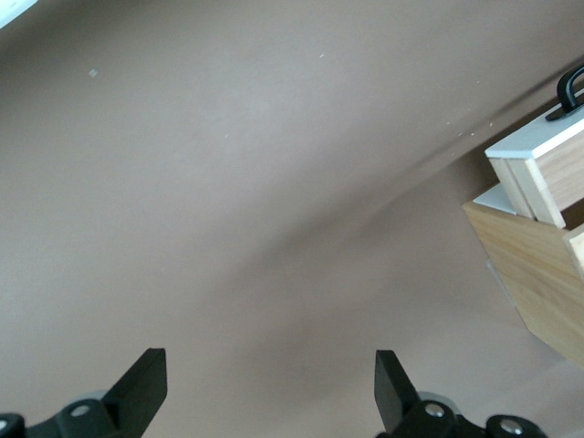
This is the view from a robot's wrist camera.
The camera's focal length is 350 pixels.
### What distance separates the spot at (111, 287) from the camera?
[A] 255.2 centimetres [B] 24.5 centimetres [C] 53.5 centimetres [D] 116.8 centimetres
[C]

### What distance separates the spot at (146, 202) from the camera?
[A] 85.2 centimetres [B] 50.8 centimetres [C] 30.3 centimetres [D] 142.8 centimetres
[B]

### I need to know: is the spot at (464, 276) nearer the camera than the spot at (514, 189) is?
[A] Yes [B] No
[B]

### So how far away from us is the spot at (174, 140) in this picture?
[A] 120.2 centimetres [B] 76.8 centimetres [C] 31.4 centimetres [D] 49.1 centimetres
[D]

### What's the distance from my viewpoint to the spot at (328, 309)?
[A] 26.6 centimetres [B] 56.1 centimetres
[B]

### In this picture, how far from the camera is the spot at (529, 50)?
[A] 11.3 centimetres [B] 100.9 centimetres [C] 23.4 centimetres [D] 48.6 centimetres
[D]

